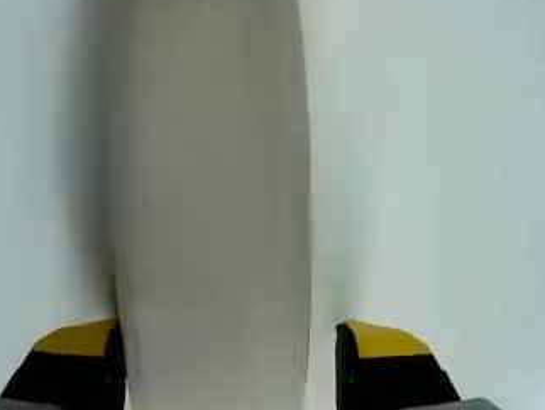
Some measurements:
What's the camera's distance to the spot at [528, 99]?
~5.4 inches

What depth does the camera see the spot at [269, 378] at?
~3.6 inches

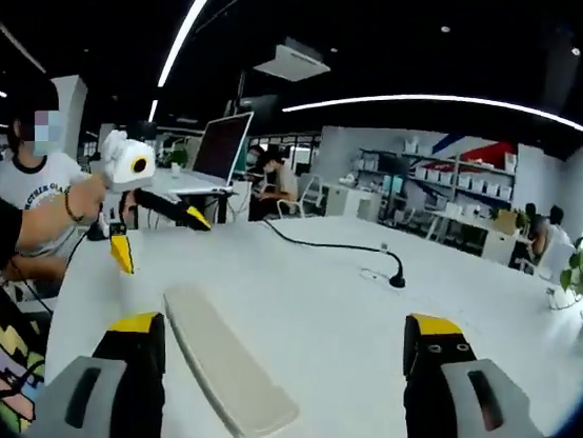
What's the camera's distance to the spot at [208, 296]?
~12.5 inches

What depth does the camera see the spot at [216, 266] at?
~16.5 inches

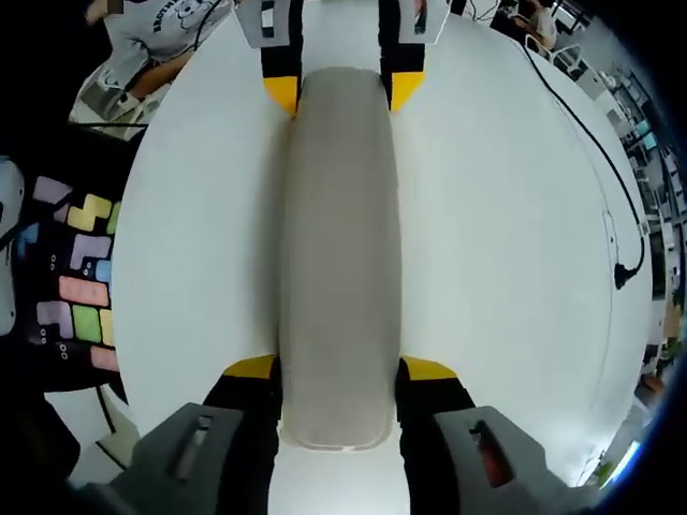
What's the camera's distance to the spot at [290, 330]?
~3.5 inches

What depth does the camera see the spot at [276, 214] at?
~5.1 inches

